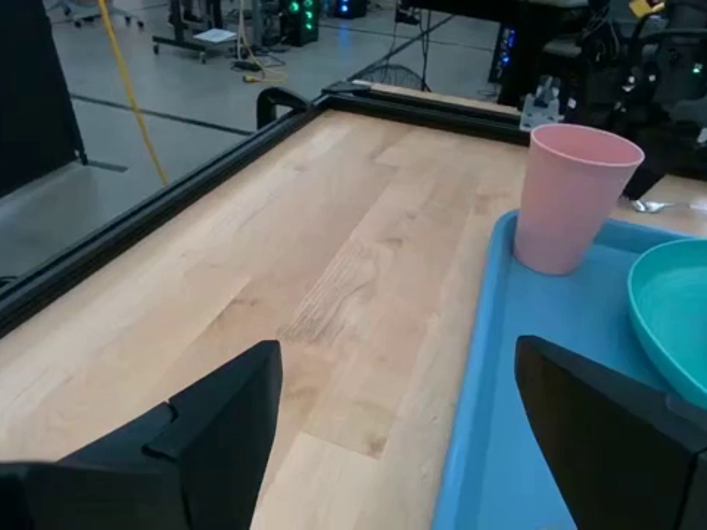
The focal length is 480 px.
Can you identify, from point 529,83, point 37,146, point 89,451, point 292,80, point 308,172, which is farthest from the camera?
point 292,80

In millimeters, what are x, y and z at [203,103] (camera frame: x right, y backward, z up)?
(-1058, -3364, 1140)

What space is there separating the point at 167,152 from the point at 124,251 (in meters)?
2.519

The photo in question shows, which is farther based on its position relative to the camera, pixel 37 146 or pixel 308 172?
pixel 37 146

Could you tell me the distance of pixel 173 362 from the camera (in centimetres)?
30.3

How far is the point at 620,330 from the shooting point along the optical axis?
358 millimetres

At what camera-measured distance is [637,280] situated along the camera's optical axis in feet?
1.203

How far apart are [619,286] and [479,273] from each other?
0.118 meters

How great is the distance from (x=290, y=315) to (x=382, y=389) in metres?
0.090

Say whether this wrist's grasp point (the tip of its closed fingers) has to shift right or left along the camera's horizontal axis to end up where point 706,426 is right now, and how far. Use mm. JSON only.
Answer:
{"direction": "right", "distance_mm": 39}

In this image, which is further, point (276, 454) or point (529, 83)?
point (529, 83)

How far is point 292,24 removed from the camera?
5032mm

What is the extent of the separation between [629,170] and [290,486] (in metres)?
0.310

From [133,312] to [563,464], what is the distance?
0.316 m

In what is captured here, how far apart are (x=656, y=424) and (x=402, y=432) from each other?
22.3cm

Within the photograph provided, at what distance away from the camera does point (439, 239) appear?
0.447 m

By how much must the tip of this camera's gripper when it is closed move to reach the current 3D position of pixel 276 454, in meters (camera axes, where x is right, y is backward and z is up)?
(-0.051, -0.148, -0.083)

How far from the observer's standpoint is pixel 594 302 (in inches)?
15.05

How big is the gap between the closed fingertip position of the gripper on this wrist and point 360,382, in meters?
0.200

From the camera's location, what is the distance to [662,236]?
0.432m

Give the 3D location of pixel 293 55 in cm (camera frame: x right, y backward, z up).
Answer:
(-58.7, -467.9, 205.8)

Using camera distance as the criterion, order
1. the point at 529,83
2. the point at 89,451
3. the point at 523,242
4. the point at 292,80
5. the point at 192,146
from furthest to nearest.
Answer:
the point at 292,80, the point at 192,146, the point at 529,83, the point at 523,242, the point at 89,451

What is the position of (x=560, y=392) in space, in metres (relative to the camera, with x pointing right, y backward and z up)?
(0.038, -0.087, -0.023)

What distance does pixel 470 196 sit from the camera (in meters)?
0.523

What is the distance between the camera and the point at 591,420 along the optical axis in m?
0.078

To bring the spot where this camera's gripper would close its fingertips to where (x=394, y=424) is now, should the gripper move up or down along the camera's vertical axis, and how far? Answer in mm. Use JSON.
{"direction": "down", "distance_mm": 73}

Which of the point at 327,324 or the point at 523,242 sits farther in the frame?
the point at 523,242
